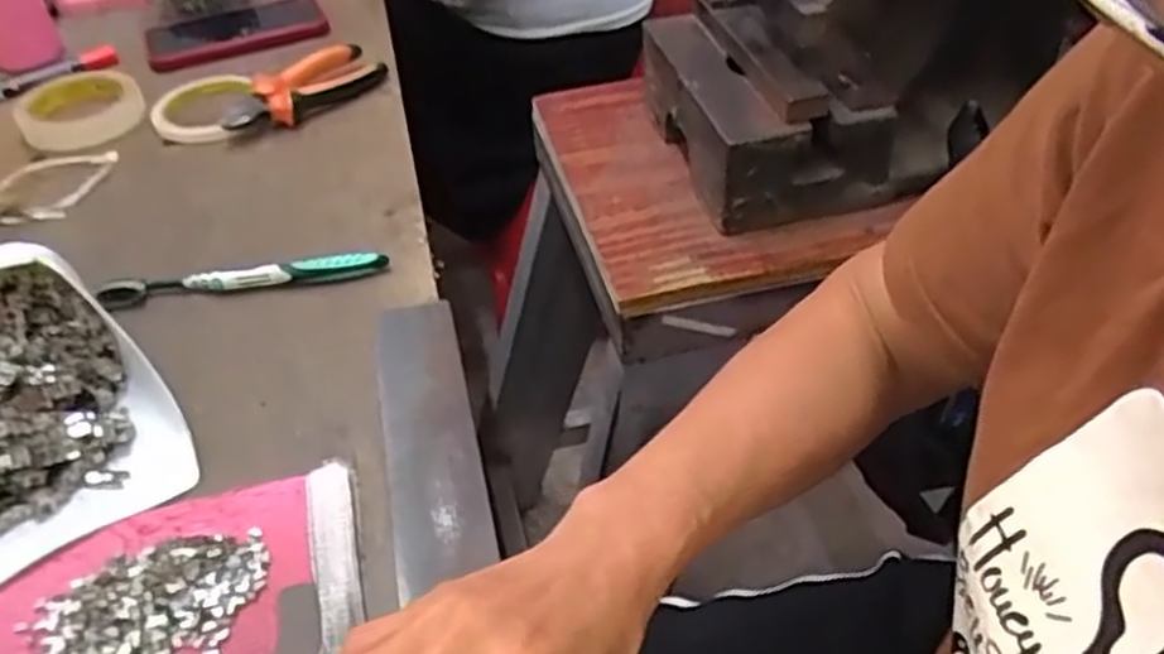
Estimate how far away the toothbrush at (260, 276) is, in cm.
59.0
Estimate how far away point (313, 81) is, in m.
0.743
